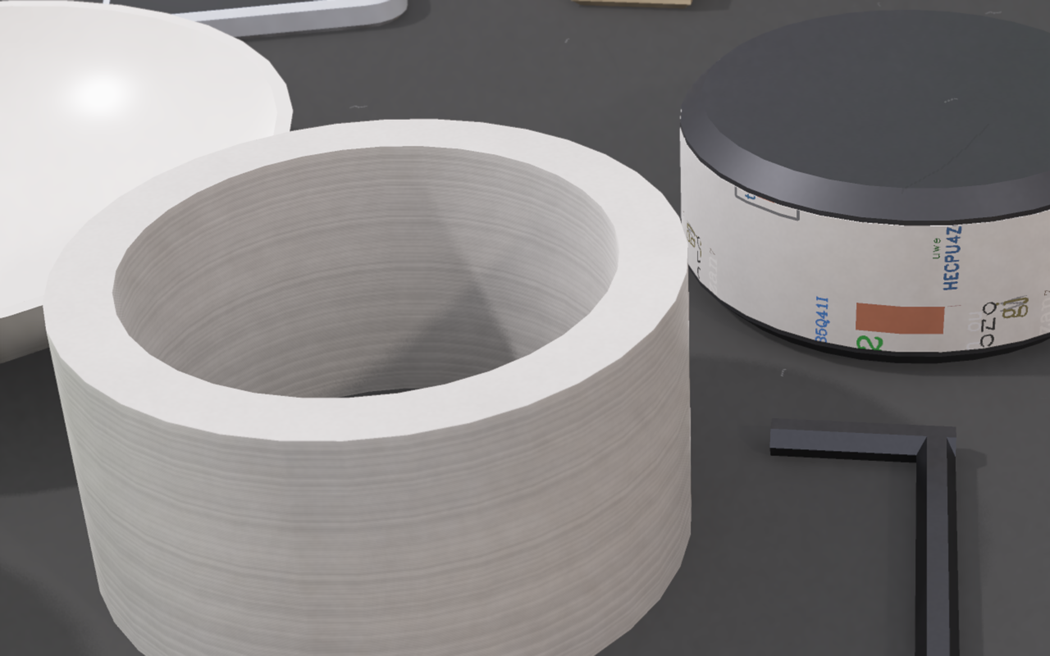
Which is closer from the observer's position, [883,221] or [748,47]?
[883,221]

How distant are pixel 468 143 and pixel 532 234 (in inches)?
0.72

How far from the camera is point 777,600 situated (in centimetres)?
30.9

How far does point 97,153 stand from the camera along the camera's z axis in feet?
1.44

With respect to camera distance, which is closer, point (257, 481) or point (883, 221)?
point (257, 481)

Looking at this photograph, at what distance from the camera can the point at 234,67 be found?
0.42 meters

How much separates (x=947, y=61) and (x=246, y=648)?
182mm

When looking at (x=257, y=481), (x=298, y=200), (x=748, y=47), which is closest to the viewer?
(x=257, y=481)

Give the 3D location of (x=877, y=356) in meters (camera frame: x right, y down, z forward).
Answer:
(0.062, 0.005, 0.361)

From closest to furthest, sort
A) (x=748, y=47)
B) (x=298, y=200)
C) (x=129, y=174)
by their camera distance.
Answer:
(x=298, y=200), (x=748, y=47), (x=129, y=174)

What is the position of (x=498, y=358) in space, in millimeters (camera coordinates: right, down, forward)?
(-5, 5, 357)

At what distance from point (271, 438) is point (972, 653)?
10.7 cm

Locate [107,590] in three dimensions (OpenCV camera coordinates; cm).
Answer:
(-6.4, 4.0, 31.1)

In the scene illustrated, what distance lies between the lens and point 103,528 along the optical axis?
0.30 metres

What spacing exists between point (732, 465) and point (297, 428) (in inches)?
3.77

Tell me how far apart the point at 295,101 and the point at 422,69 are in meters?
0.03

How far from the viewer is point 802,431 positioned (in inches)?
13.31

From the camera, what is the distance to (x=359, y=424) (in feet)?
0.89

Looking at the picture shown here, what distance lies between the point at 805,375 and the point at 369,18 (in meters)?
0.19

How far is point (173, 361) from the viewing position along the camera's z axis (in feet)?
1.10

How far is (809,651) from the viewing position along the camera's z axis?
0.982 ft

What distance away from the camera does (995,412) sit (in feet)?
1.15
